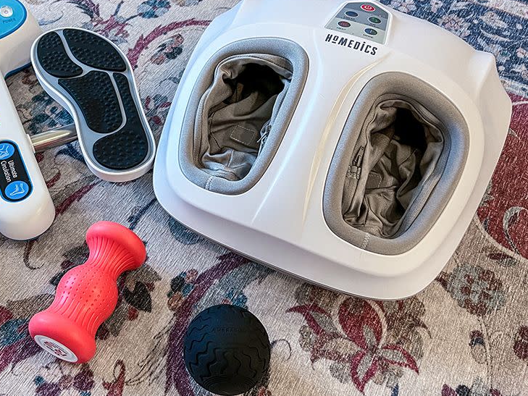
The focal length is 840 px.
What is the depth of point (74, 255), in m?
0.983
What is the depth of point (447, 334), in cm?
93.5
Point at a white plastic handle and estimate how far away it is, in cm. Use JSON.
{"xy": [3, 153], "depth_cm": 99.5}
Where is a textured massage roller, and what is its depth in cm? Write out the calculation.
Location: (88, 293)
Edges: (53, 354), (127, 228)
Size in pixels = sqrt((127 - 53)^2 + (354 - 228)^2) = 146 px
True size: about 15.6 cm
Distance from the camera = focal length * true size / size in pixels = 840 * 15.6 / 146 = 89.8 cm
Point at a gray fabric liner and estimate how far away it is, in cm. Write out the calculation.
Location: (432, 165)
Edges: (365, 249), (427, 84)
Size in pixels = sqrt((427 - 365)^2 + (249 - 84)^2) = 176 px
True size: about 19.6 cm
Distance from the camera = focal length * true size / size in pixels = 840 * 19.6 / 176 = 93.5 cm
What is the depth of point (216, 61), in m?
1.009
